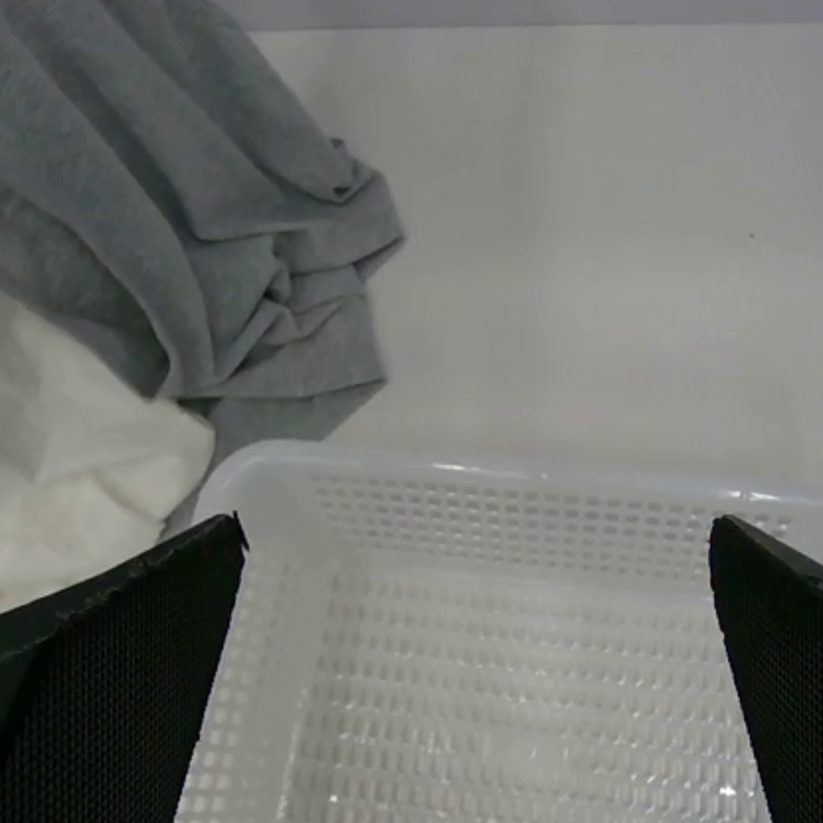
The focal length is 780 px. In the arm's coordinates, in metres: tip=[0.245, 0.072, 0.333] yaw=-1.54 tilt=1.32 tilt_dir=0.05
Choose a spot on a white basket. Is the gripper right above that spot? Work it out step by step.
White basket: at (473, 691)
Going straight down, the gripper lands at: (530, 704)
Error right in the picture ≈ -0.033 m
Error up in the picture ≈ 0.007 m
Picture right, in the arm's axes = (cos(yaw), sin(yaw)) = (cos(-1.54), sin(-1.54)) = (0.031, -1.000)
Picture up, in the arm's axes = (-sin(yaw), cos(yaw)) = (1.000, 0.031)
Move = error right · picture right + error up · picture up = -0.033 · (0.031, -1.000) + 0.007 · (1.000, 0.031) = (0.006, 0.033) m
New position = tip + move = (0.245, 0.072) + (0.006, 0.033) = (0.251, 0.105) m
Length of the move = √(0.006² + 0.033²) = 0.034 m
Lined up (within 0.02 m)? 0.034 ≥ 0.02, so no
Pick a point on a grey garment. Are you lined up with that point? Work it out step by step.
Grey garment: at (86, 139)
Going straight down, the gripper lands at: (530, 704)
Error right in the picture ≈ -0.195 m
Error up in the picture ≈ 0.230 m
Picture right, in the arm's axes = (cos(yaw), sin(yaw)) = (cos(-1.54), sin(-1.54)) = (0.031, -1.000)
Picture up, in the arm's axes = (-sin(yaw), cos(yaw)) = (1.000, 0.031)
Move = error right · picture right + error up · picture up = -0.195 · (0.031, -1.000) + 0.230 · (1.000, 0.031) = (0.224, 0.202) m
New position = tip + move = (0.245, 0.072) + (0.224, 0.202) = (0.469, 0.274) m
Length of the move = √(0.224² + 0.202²) = 0.302 m
Lined up (within 0.02 m)? 0.302 ≥ 0.02, so no
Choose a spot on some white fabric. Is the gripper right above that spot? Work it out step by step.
White fabric: at (16, 473)
Going straight down, the gripper lands at: (530, 704)
Error right in the picture ≈ -0.285 m
Error up in the picture ≈ 0.116 m
Picture right, in the arm's axes = (cos(yaw), sin(yaw)) = (cos(-1.54), sin(-1.54)) = (0.031, -1.000)
Picture up, in the arm's axes = (-sin(yaw), cos(yaw)) = (1.000, 0.031)
Move = error right · picture right + error up · picture up = -0.285 · (0.031, -1.000) + 0.116 · (1.000, 0.031) = (0.107, 0.289) m
New position = tip + move = (0.245, 0.072) + (0.107, 0.289) = (0.352, 0.361) m
Length of the move = √(0.107² + 0.289²) = 0.308 m
Lined up (within 0.02 m)? 0.308 ≥ 0.02, so no
